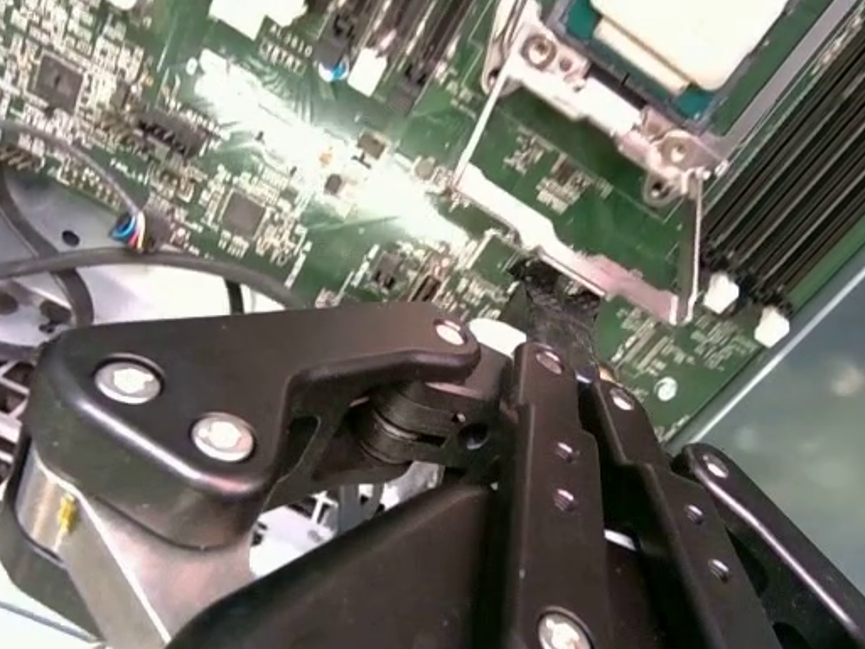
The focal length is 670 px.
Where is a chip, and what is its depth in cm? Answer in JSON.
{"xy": [56, 83], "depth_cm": 18.4}
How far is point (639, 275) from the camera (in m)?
0.21
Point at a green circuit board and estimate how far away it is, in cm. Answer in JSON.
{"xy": [314, 184], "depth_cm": 19.7}
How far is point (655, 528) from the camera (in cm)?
9.2
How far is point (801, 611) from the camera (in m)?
0.10
